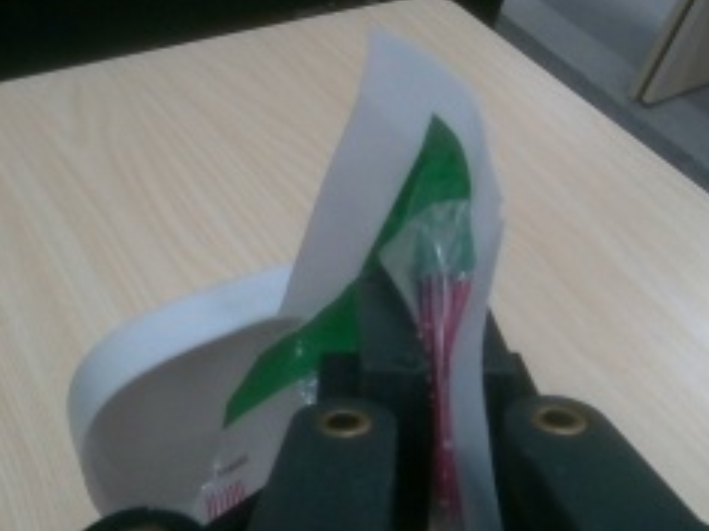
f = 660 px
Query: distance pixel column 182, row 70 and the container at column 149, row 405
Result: ~0.394 m
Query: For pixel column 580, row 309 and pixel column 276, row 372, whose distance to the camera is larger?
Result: pixel column 580, row 309
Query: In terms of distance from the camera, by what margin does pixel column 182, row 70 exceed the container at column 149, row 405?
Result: ~0.348 m
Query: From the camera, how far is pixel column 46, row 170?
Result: ~0.383 m
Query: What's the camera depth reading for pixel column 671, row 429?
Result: ~0.327 m
